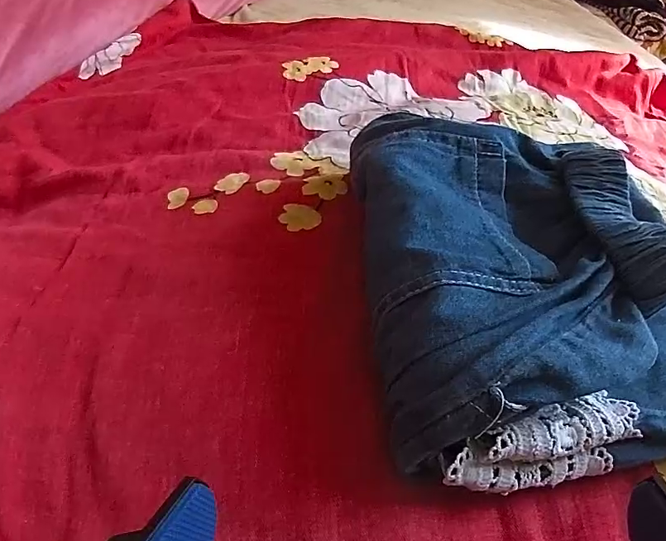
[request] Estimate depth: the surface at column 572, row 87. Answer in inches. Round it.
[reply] approximately 19 in
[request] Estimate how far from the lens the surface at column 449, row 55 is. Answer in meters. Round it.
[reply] approximately 0.46 m
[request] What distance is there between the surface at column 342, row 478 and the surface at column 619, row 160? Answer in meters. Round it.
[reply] approximately 0.19 m
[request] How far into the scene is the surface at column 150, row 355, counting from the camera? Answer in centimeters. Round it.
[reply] approximately 20 cm
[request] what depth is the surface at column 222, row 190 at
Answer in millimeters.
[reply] approximately 291 mm
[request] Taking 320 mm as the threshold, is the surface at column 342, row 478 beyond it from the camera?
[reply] nope
